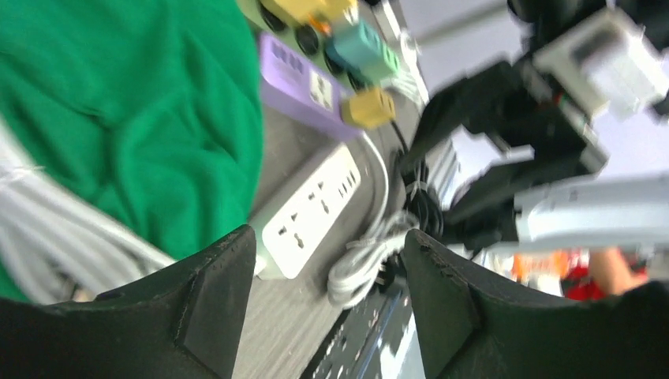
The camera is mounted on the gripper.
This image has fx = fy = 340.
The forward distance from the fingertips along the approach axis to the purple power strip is 0.20 metres.
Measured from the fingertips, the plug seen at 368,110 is 0.22 metres away.
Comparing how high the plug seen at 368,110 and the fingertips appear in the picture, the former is higher.
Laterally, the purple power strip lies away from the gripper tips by 0.03 metres left.
